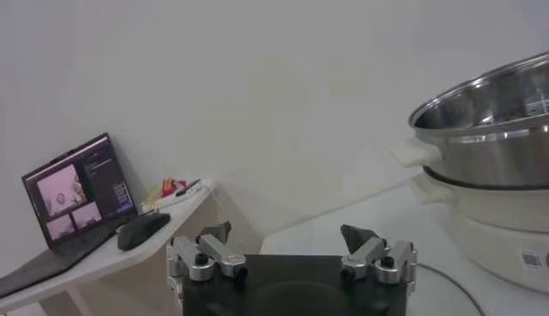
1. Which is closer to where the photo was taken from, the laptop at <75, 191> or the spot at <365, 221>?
spot at <365, 221>
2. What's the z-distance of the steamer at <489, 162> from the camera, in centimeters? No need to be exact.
30
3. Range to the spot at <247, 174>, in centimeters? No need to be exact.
77
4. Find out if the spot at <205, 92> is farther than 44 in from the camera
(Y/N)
N
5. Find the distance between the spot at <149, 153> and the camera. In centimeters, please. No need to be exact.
80
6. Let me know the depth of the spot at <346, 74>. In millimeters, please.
668
